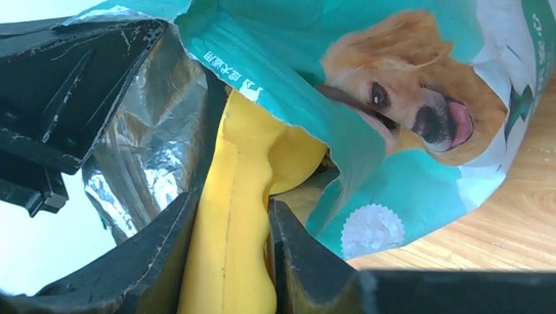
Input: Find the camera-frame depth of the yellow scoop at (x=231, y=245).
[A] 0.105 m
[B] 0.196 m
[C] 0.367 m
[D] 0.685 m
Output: [A] 0.105 m
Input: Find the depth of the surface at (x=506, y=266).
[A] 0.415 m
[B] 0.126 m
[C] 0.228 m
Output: [A] 0.415 m
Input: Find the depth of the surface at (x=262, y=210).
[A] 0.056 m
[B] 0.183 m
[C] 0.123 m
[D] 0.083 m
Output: [C] 0.123 m
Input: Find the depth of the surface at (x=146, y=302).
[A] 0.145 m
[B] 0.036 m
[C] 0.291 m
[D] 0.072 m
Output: [D] 0.072 m
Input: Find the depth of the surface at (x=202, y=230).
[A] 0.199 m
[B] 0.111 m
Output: [B] 0.111 m
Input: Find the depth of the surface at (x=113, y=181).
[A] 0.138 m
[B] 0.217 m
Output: [B] 0.217 m
